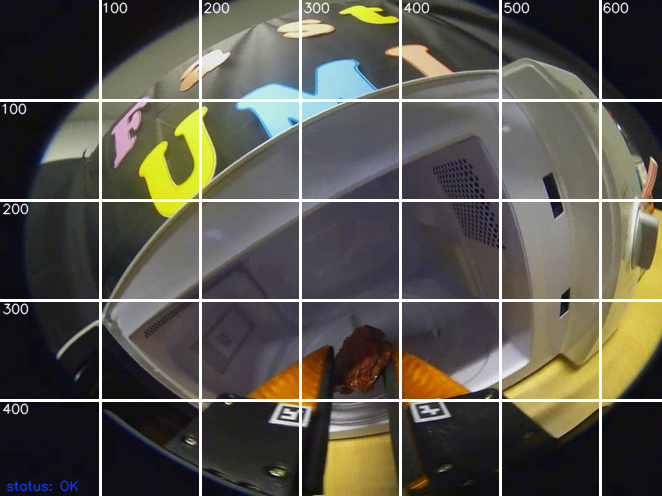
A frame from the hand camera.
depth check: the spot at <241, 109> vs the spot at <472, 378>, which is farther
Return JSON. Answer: {"value": "spot at <241, 109>"}
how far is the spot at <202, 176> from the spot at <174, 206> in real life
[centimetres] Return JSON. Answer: {"value_cm": 12.7}
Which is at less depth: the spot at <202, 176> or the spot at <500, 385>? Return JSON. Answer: {"value": "spot at <500, 385>"}
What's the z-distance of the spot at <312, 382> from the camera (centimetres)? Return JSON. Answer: {"value_cm": 8.9}
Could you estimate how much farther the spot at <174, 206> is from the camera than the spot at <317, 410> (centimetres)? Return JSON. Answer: {"value_cm": 44.5}
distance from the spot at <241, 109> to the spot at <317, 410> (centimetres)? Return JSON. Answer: {"value_cm": 67.2}
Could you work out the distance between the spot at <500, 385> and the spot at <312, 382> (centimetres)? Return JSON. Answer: {"value_cm": 12.7}
